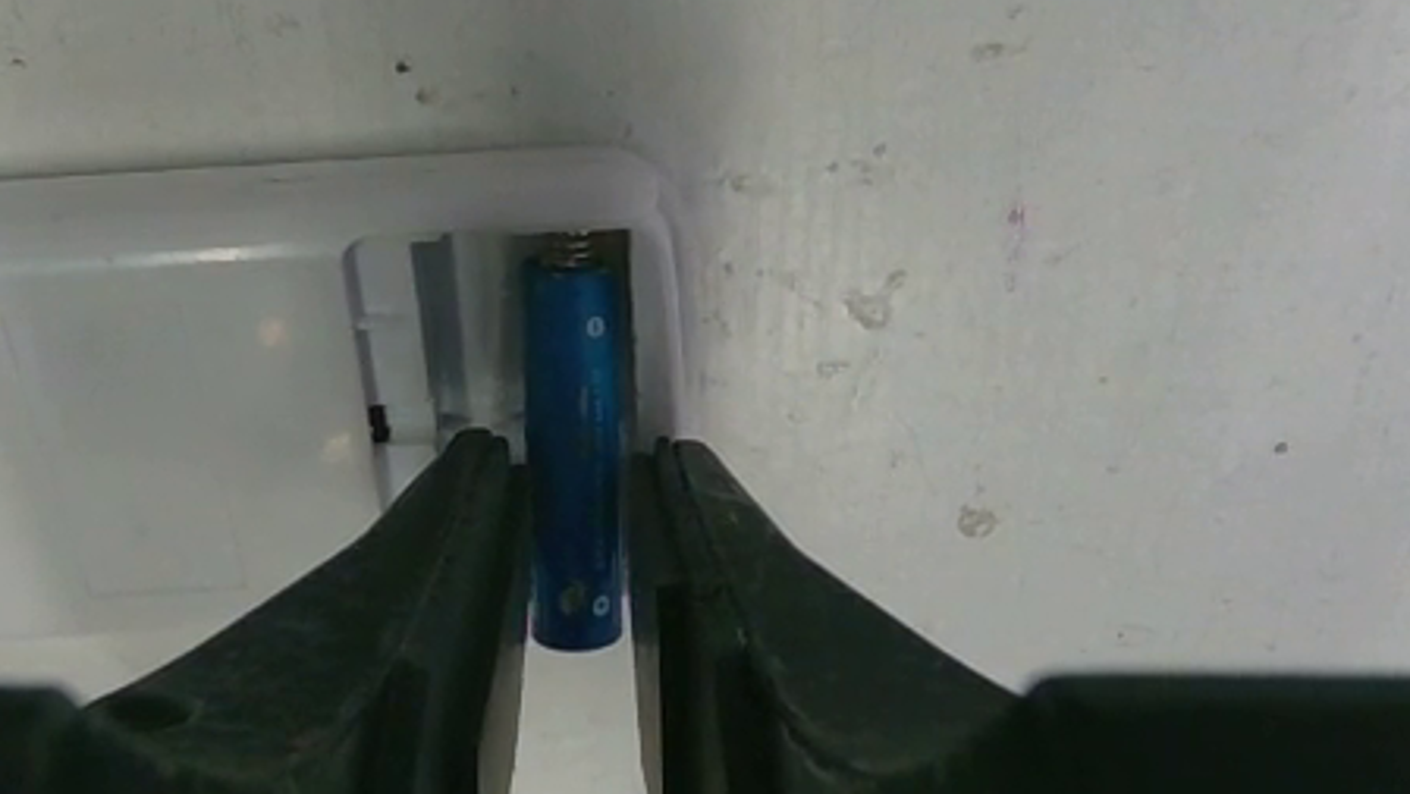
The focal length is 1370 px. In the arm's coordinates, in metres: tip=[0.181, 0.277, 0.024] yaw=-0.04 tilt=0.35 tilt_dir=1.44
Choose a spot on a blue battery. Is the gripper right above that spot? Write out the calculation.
Blue battery: at (569, 287)
Where the gripper would land: (575, 466)
Gap right in the image ≈ 0.000 m
Gap up in the image ≈ 0.024 m
Image right, in the arm's axes = (cos(yaw), sin(yaw)) = (cos(-0.04), sin(-0.04)) = (0.999, -0.040)
Image up, in the arm's axes = (-sin(yaw), cos(yaw)) = (0.040, 0.999)
Move = gap right · image right + gap up · image up = 0.000 · (0.999, -0.040) + 0.024 · (0.040, 0.999) = (0.001, 0.024) m
Goal = tip + move = (0.181, 0.277) + (0.001, 0.024) = (0.182, 0.301) m
Distance to move = √(0.001² + 0.024²) = 0.024 m
Lined up (within 0.02 m)? 0.024 ≥ 0.02, so no
